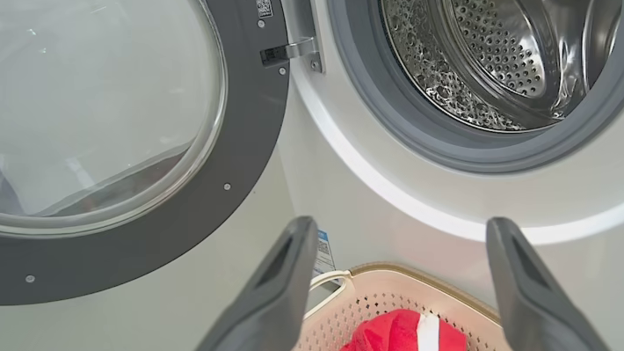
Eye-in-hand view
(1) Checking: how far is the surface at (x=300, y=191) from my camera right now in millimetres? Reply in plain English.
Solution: It's roughly 659 mm from the lens.
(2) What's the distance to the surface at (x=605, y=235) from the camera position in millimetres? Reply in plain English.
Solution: 349 mm or so.
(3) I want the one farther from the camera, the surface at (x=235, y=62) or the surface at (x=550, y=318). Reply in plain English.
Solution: Farther: the surface at (x=235, y=62)
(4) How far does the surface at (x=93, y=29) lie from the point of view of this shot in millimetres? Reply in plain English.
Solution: I'd say 385 mm.
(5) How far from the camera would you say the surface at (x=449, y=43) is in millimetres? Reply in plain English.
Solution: 779 mm or so.
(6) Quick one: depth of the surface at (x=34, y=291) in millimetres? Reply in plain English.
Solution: Roughly 439 mm from the viewpoint.
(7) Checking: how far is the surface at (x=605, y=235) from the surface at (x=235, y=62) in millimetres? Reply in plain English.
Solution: Just about 395 mm.
